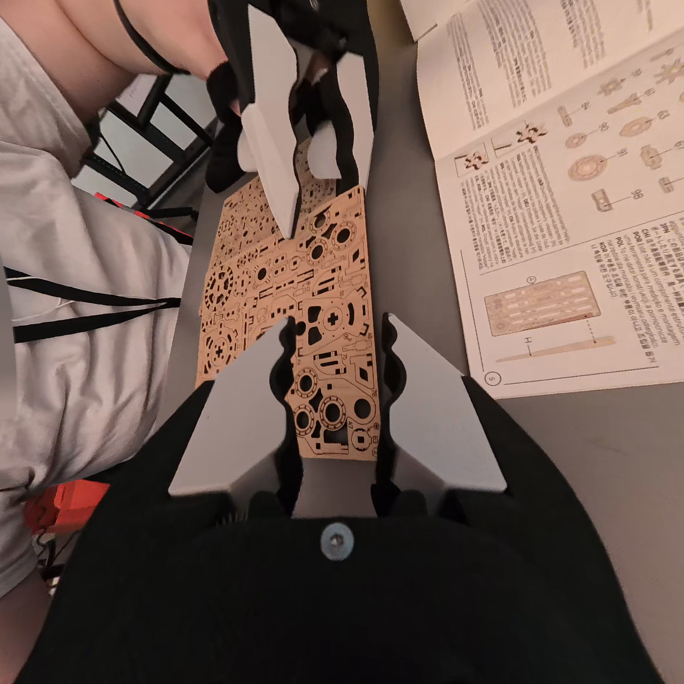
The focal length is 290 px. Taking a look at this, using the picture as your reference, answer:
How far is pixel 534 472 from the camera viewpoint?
0.065 metres

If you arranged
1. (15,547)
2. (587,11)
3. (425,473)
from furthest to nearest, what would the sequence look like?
(15,547) → (587,11) → (425,473)

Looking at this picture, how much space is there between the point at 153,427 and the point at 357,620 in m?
0.400

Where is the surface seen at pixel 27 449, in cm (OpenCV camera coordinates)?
(-28.5, 9.8, 26.0)

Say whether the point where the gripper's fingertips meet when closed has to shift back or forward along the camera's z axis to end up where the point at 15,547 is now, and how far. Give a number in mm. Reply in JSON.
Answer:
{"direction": "forward", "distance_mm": 95}

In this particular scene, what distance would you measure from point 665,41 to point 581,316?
13.3 cm

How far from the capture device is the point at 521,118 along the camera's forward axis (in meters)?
0.159

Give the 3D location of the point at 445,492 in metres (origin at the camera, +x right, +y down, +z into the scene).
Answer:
(0.023, 0.033, 0.062)

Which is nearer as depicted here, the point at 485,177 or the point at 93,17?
the point at 485,177

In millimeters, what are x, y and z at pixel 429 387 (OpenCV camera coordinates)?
(27, 14, 90)

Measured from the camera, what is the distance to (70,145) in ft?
1.092

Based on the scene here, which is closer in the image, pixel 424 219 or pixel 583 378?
pixel 583 378

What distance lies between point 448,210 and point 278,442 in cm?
16.0

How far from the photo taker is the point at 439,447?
0.071 m

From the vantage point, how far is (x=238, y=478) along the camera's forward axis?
6.4 cm

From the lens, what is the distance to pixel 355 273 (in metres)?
0.175

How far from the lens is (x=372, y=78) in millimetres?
182

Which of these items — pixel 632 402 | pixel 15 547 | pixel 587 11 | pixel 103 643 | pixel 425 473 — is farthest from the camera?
pixel 15 547

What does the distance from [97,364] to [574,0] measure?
44.8cm

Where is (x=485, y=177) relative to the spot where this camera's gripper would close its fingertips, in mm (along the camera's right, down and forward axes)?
(81, -78, 6)

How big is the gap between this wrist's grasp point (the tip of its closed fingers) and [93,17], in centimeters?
38.2

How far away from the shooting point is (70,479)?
1.054 feet

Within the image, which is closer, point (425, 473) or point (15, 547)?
point (425, 473)

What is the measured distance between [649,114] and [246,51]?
182 mm

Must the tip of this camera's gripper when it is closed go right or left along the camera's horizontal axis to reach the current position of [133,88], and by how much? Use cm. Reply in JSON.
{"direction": "left", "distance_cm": 49.0}

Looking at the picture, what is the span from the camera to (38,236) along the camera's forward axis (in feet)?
0.901

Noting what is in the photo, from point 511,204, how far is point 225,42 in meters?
0.159
